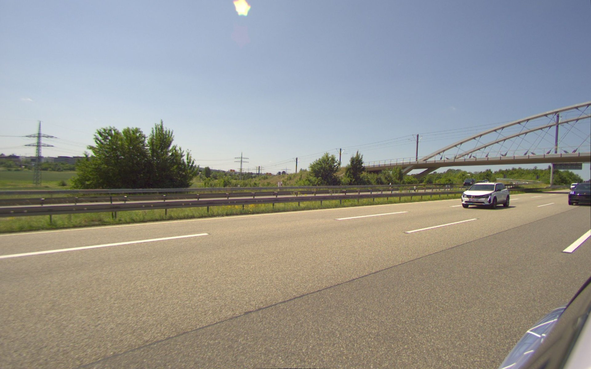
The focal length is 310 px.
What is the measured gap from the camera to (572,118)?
186 feet

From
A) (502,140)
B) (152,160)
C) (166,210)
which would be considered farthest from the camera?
(502,140)

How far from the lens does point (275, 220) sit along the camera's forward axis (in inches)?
507

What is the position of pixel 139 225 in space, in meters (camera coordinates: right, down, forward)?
(-5.59, 1.59, 11.27)

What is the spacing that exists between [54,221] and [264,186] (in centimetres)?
2664

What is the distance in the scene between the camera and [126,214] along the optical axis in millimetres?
12884

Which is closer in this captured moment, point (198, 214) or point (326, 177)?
point (198, 214)

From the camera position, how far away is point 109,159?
29815 millimetres

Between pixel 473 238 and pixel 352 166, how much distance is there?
45.5m

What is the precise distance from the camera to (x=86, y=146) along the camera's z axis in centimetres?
2827

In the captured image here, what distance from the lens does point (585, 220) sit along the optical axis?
41.1 ft

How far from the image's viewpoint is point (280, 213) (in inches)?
625

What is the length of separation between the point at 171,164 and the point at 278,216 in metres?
22.5

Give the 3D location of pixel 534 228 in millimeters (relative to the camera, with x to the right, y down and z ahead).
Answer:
(7873, 1502, 9919)

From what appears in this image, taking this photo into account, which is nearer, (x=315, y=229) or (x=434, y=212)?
(x=315, y=229)

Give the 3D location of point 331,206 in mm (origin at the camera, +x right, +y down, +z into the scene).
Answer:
(2575, 1553, 19626)

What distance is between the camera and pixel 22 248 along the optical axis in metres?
7.15

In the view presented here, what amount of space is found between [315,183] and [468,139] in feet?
128

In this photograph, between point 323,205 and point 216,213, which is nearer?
point 216,213

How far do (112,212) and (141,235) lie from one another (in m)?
4.43

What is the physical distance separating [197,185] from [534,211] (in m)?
30.7

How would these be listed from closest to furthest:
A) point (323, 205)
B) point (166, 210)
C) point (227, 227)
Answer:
point (227, 227), point (166, 210), point (323, 205)

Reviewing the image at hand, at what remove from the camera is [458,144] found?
6625 cm
